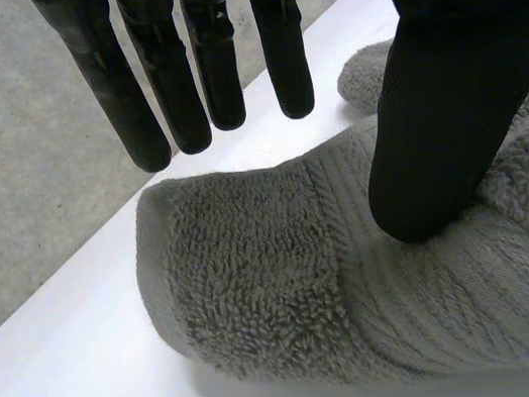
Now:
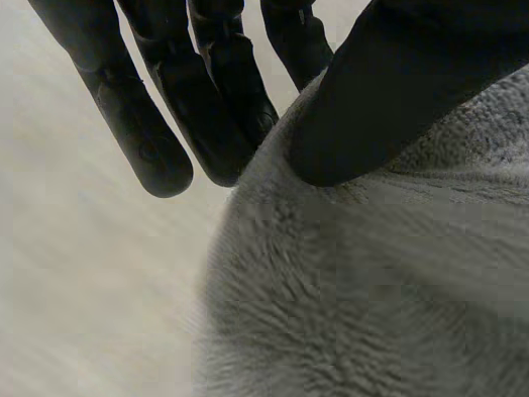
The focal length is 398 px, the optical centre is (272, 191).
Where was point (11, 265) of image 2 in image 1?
out of view
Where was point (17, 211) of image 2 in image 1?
out of view
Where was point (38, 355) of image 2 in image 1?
out of view
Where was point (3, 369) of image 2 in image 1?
out of view
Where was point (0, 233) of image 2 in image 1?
out of view
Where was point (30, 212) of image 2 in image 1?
out of view
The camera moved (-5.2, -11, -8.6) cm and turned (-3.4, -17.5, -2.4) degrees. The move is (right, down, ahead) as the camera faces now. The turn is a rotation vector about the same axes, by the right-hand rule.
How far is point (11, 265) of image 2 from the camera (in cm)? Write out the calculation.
In image 1: out of view, so can't triangulate
Depth ≈ 48.7 cm
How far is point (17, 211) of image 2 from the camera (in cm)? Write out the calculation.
In image 1: out of view, so can't triangulate
Depth ≈ 48.5 cm
